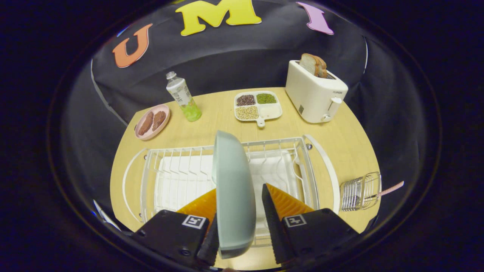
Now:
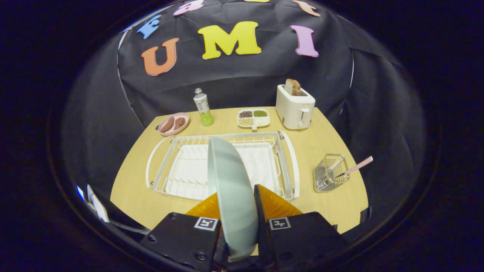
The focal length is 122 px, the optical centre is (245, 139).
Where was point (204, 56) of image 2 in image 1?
[183, 33]
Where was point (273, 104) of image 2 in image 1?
[283, 84]
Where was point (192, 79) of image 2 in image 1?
[170, 61]
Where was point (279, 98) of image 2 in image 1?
[292, 77]
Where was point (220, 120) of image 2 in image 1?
[210, 110]
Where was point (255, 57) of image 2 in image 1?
[253, 28]
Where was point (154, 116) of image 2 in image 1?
[134, 111]
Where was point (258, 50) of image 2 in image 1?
[258, 20]
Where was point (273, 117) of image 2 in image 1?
[285, 104]
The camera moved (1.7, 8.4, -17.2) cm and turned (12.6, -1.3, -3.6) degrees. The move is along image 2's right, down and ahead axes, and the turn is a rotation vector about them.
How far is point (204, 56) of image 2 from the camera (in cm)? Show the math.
Match in image 1: (183, 33)
Lens distortion: too large to triangulate
Depth ≈ 52.2 cm
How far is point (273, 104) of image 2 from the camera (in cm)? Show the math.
Match in image 1: (283, 84)
Lens distortion: too large to triangulate
Depth ≈ 79.2 cm
